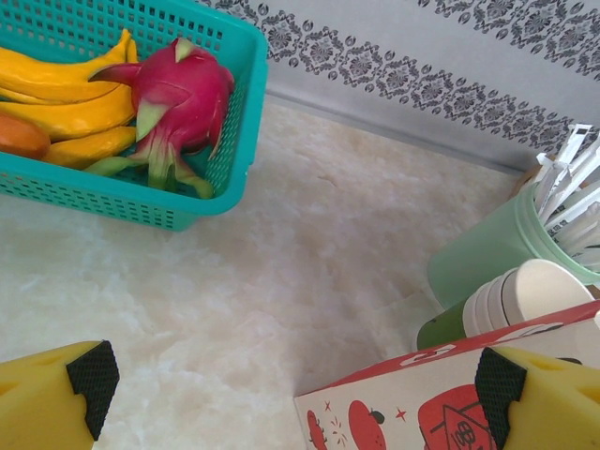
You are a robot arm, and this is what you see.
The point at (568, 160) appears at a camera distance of 13.0 in.
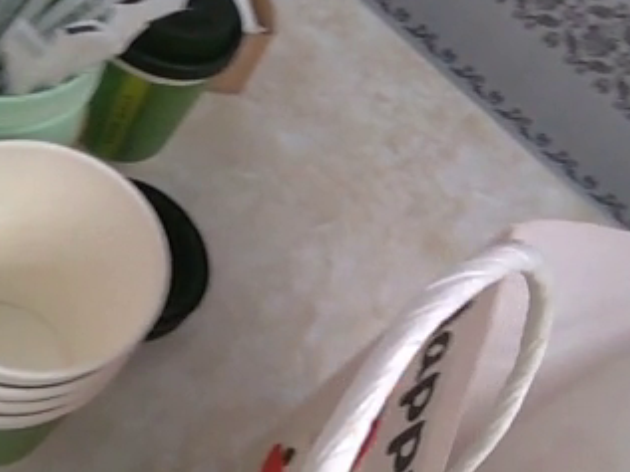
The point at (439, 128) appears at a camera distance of 25.3 in.
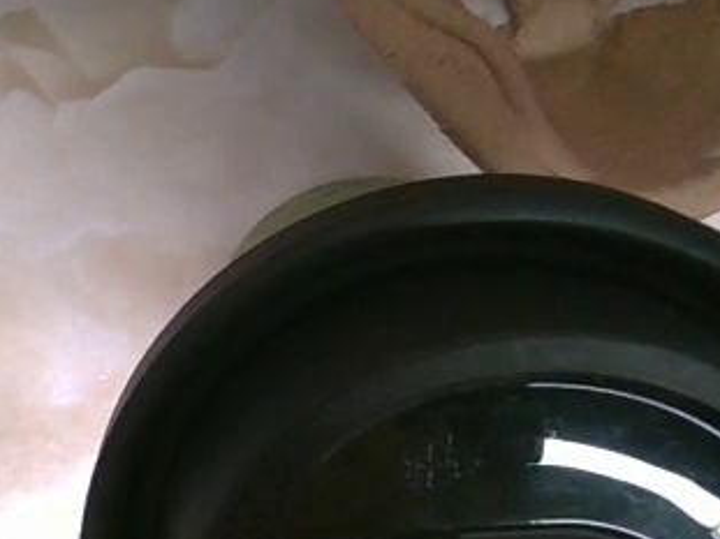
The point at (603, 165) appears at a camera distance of 6.9 in.
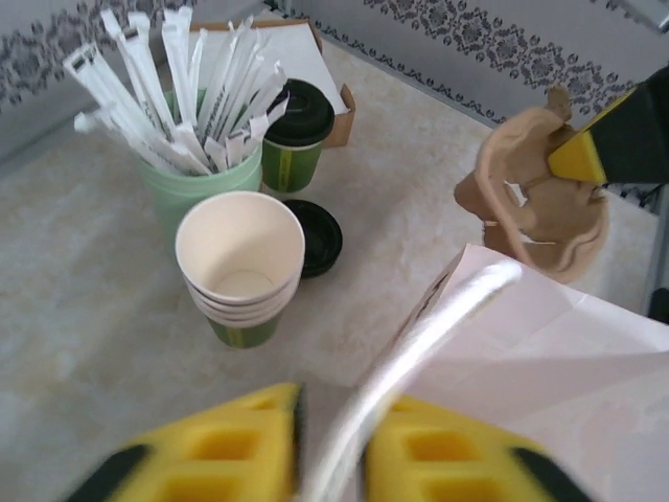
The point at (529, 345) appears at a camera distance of 8.5 in.
